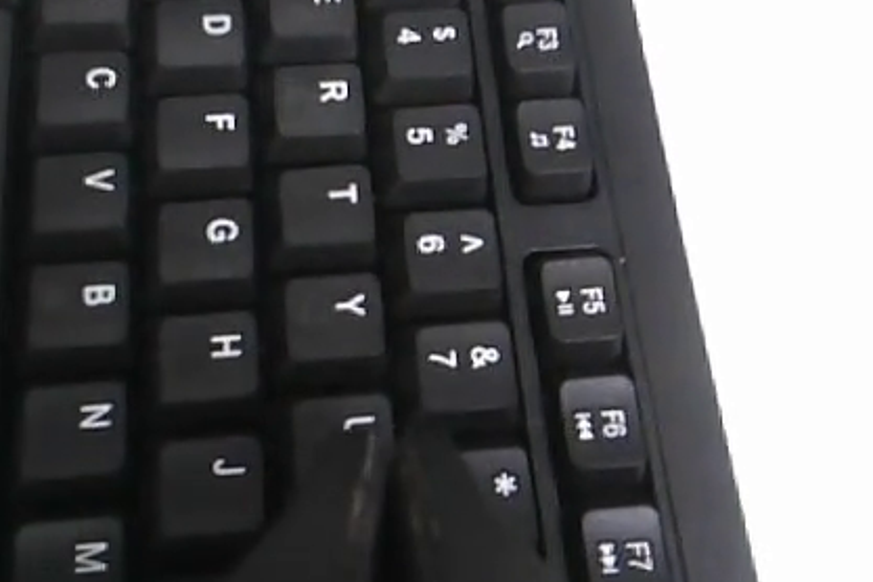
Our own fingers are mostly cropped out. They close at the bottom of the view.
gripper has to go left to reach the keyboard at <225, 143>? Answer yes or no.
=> Yes
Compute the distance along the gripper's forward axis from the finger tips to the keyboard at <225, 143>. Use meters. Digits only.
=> 0.061
